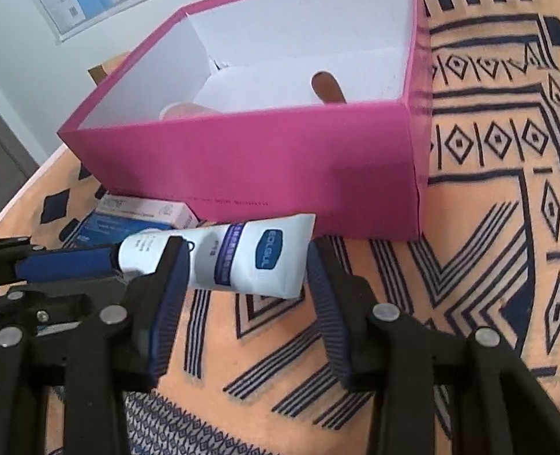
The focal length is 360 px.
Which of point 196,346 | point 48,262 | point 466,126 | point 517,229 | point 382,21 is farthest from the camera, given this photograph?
point 382,21

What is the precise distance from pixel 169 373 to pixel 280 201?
0.434 feet

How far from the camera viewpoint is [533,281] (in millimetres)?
159

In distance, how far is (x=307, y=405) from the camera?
0.170m

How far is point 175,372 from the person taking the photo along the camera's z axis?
0.679 ft

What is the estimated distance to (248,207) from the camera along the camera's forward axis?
0.793 feet

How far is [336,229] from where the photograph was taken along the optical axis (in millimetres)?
227

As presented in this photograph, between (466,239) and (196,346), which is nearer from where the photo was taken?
(466,239)

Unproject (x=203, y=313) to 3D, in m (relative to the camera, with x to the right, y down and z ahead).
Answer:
(-0.050, 0.059, 0.231)

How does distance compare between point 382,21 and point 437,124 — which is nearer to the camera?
point 437,124

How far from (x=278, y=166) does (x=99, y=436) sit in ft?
0.531

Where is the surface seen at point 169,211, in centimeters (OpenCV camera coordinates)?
(-8.5, -1.1, 26.7)

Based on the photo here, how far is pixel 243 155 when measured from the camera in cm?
19.2

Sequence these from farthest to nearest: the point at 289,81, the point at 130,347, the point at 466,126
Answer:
the point at 289,81
the point at 466,126
the point at 130,347

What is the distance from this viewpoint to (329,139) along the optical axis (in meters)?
0.161

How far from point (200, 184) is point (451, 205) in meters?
0.169

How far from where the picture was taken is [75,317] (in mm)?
122

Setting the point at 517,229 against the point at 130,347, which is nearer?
the point at 130,347

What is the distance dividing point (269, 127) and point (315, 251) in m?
0.080

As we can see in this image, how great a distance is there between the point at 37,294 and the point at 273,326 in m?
0.132

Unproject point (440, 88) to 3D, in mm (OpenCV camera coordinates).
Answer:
(148, -117, 278)

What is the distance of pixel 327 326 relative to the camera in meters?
0.092

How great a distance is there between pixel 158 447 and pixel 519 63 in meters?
0.405
